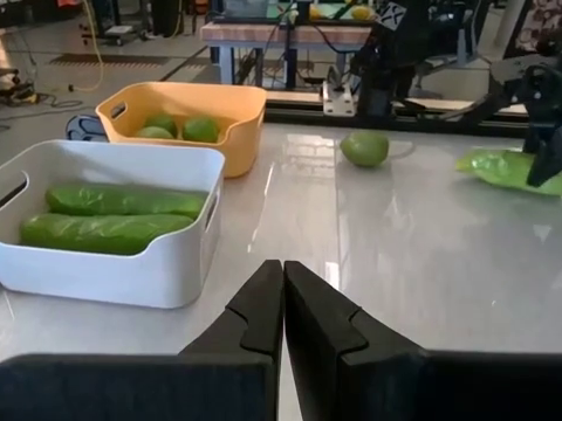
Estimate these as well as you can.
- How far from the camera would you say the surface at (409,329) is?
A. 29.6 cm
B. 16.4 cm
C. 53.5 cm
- A
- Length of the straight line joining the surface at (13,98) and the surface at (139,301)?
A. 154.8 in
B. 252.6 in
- A
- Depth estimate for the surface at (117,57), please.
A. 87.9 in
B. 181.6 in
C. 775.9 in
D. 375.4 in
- B
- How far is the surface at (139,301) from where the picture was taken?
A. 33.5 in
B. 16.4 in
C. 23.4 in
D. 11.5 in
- D
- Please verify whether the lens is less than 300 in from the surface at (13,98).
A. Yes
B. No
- A
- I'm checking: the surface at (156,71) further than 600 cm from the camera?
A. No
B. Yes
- A
